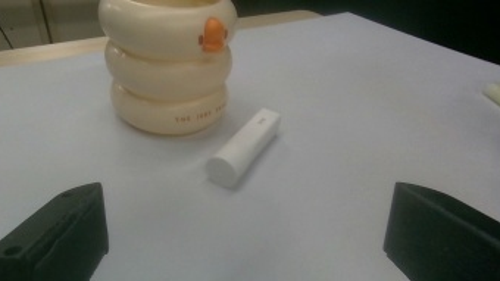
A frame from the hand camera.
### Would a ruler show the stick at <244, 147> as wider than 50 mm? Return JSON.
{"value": false}

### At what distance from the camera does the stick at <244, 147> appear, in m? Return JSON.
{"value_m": 0.233}

